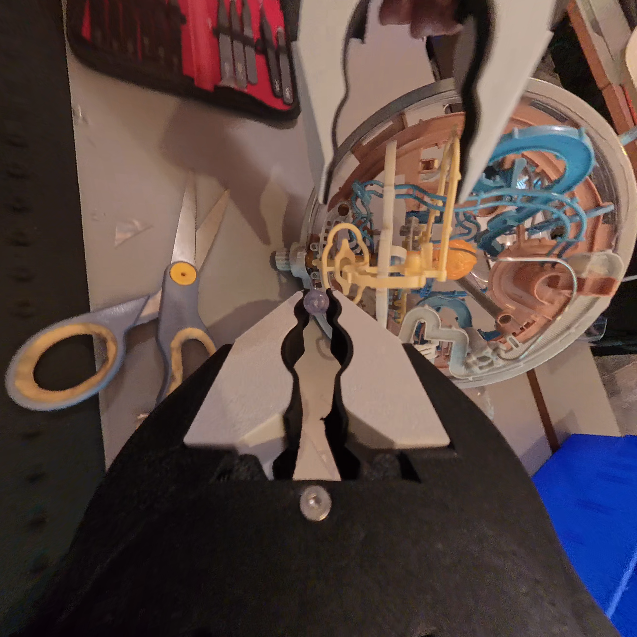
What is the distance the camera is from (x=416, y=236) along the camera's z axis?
158 millimetres

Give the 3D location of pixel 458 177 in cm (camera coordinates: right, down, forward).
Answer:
(6.6, -6.7, 12.7)

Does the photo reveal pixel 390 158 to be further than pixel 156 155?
No

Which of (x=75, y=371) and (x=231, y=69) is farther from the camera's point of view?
(x=231, y=69)

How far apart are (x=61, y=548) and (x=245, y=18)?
440mm

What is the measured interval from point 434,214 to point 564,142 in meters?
0.06

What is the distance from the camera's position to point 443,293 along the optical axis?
0.632ft

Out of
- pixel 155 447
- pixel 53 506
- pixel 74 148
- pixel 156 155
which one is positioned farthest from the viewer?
pixel 156 155

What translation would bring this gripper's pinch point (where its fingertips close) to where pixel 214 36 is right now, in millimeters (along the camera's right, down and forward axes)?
(-98, -249, 98)

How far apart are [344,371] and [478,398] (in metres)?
0.29

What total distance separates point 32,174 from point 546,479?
0.52m

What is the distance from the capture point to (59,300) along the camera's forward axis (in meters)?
0.16

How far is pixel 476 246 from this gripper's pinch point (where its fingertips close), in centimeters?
11.4

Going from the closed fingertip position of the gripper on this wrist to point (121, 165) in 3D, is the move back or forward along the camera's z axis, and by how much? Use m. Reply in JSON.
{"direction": "forward", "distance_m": 0.050}

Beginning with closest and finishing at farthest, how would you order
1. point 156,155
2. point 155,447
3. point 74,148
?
point 155,447
point 74,148
point 156,155

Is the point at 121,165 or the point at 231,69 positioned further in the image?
the point at 231,69

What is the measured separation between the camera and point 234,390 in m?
0.08

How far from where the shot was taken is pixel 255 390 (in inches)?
3.02

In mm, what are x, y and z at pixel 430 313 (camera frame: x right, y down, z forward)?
(74, -3, 177)

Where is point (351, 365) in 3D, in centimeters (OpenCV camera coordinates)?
(1.1, 1.5, 8.6)

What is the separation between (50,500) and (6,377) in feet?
0.22

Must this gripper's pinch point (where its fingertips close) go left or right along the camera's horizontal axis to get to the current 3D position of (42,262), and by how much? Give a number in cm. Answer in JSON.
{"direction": "left", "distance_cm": 16.4}

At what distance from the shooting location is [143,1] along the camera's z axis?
0.744 ft

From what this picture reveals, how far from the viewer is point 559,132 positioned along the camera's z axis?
0.416 feet

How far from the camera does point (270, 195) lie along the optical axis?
0.818 ft

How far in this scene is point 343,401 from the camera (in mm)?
73

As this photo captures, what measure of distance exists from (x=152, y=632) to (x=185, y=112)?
31.0cm
